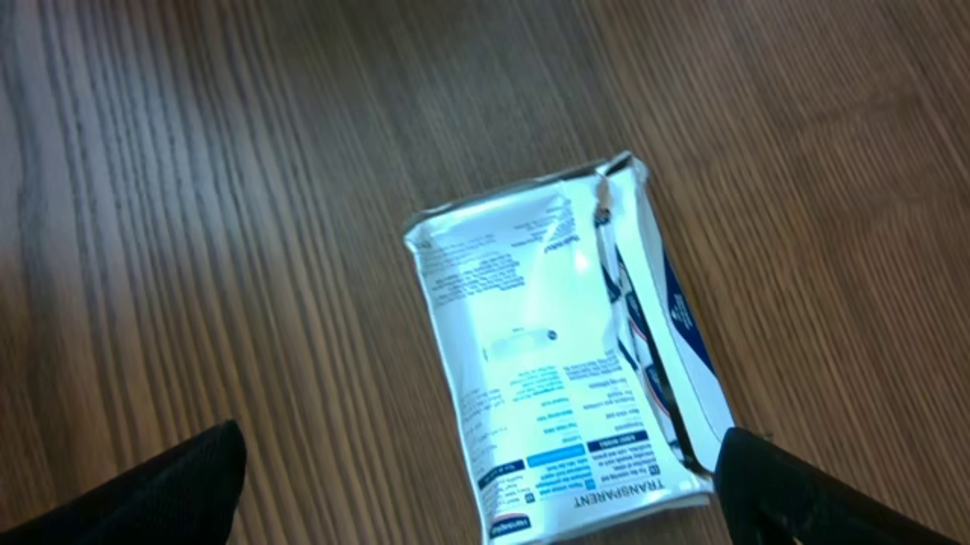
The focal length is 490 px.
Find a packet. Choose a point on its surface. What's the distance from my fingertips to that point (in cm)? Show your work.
Where the fingertips would meet: pixel (479, 451), depth ≈ 9.5 cm
Packet: pixel (561, 364), depth ≈ 15.8 cm
Ahead = object depth − fingertip depth = 15.8 − 9.5 = 6.3 cm
Right of the fingertips ≈ 2.6 cm
Down from the fingertips ≈ -0.5 cm
Distance = √(ahead² + right² + down²) = √(6.3² + 2.6² + (-0.5)²) = 6.8 cm
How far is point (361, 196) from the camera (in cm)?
19.8
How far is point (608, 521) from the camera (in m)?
0.154
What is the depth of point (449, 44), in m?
0.198
